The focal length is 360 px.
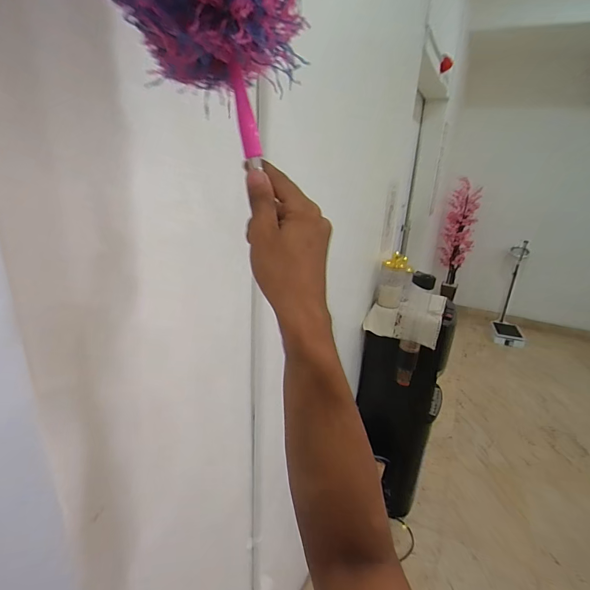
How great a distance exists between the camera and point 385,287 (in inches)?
59.48

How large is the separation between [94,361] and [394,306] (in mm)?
1269

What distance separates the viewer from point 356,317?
1503 mm

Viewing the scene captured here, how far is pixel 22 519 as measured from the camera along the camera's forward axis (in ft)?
0.961

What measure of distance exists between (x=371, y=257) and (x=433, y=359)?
0.482 meters

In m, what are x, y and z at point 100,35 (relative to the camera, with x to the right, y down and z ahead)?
(-0.172, -0.229, 0.315)

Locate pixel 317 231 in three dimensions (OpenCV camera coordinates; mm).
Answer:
(17, -49, 273)

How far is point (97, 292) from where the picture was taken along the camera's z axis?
0.369 m

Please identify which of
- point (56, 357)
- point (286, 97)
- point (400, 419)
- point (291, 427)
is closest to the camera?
point (291, 427)

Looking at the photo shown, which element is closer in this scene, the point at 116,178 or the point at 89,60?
the point at 89,60

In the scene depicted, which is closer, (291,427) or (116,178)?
(291,427)

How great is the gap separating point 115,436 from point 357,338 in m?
1.190

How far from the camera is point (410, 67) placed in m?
1.161

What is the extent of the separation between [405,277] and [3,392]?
141.4cm

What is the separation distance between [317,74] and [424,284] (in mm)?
787

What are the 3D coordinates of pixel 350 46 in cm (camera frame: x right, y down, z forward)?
(16.2, -72.9, 104.7)

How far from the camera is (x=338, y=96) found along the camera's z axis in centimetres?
112.6

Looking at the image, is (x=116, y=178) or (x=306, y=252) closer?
(x=306, y=252)

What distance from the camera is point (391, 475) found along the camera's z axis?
1.617 meters

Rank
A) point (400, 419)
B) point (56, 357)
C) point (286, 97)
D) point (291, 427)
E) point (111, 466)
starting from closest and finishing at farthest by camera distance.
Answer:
point (291, 427) → point (56, 357) → point (111, 466) → point (286, 97) → point (400, 419)

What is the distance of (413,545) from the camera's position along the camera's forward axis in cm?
162.3

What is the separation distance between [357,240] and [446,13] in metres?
1.397

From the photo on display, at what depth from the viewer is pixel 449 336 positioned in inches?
56.76
